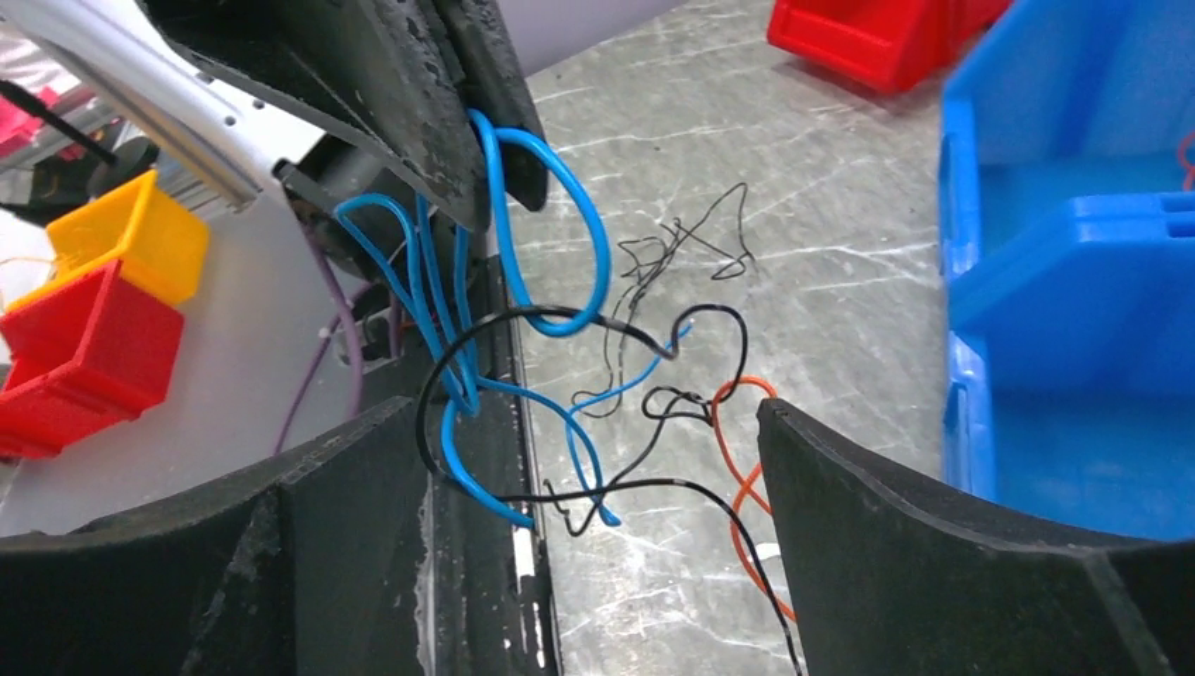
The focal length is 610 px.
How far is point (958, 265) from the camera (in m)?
0.286
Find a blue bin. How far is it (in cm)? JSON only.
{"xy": [1068, 106], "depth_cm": 32.4}
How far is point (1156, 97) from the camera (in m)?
0.308
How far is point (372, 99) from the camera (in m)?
0.094
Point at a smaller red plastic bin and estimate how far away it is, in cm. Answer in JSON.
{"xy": [93, 337], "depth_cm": 48.8}
